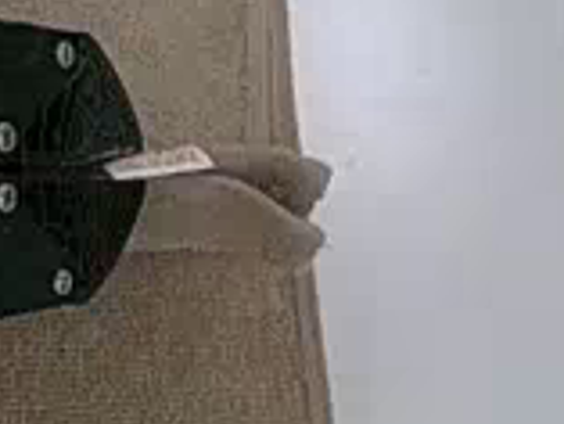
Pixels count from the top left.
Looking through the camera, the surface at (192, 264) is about 26 cm away.
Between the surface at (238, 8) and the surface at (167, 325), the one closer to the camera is the surface at (167, 325).
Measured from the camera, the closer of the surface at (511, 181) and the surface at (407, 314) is the surface at (407, 314).
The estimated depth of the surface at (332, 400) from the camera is 28 cm.
